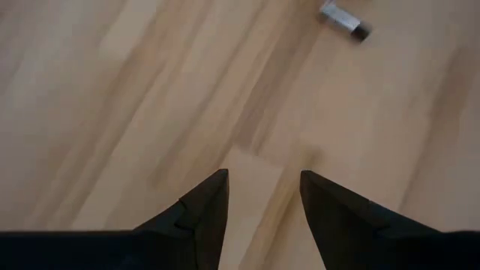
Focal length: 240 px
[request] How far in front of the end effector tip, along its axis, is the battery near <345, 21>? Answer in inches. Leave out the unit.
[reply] 4.6
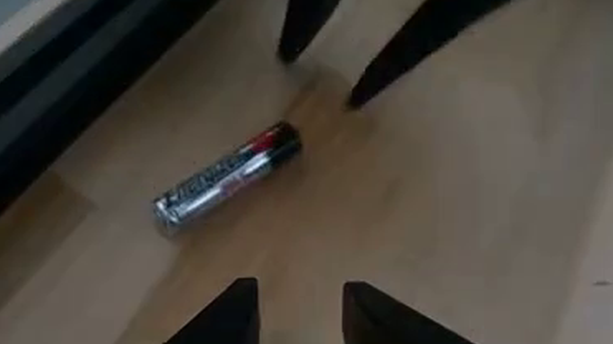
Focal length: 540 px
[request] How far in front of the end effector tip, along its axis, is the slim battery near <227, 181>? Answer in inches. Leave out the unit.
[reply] 1.2
